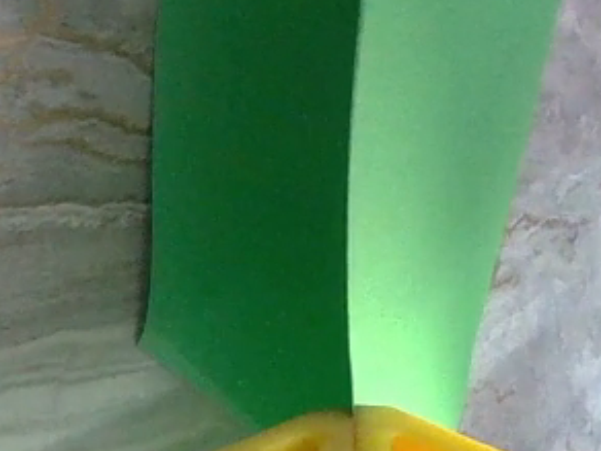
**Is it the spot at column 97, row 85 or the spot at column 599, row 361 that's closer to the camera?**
the spot at column 97, row 85

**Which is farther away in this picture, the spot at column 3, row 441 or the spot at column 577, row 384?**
the spot at column 577, row 384

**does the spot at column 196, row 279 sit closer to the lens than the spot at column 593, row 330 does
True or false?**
true

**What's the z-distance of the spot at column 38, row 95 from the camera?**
approximately 8.3 cm

